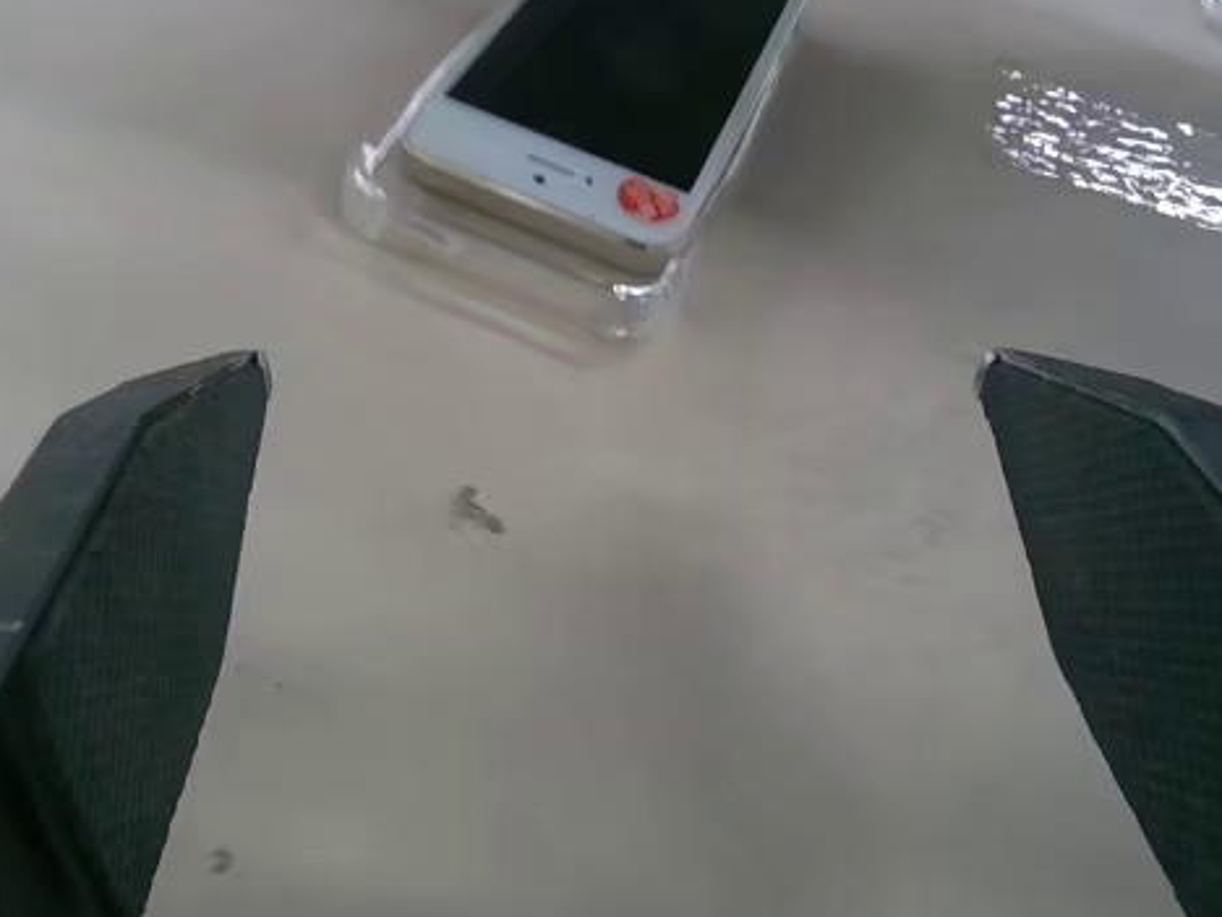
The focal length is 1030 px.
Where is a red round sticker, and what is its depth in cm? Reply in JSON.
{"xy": [646, 199], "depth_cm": 18.1}
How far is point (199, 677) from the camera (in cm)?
8.0
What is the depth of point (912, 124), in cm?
23.2
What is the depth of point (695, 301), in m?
0.179
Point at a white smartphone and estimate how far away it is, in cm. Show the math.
Location: (594, 118)
Opposite edges: (500, 11), (754, 120)
Span in the image = √((754 − 500)² + (120 − 11)²) = 276 px
True span ≈ 5.7 cm
Depth = focal length × true span / span in the image = 1030 × 5.7 / 276 = 21.3 cm
